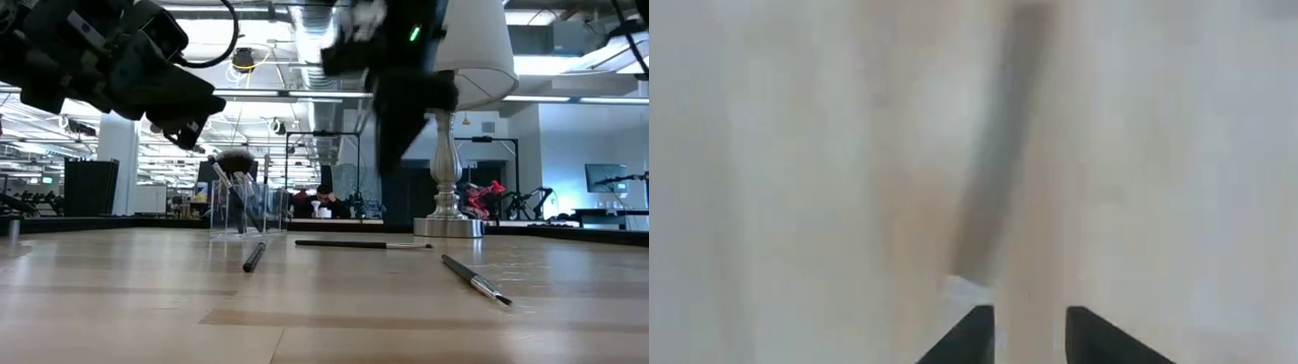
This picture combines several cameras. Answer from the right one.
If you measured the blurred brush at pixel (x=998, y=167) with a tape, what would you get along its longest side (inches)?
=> My estimate is 4.2 in.
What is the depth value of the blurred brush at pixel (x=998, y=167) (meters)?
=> Approximately 0.179 m.
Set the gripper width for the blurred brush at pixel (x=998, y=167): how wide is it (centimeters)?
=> Around 1.6 cm, I'd say.
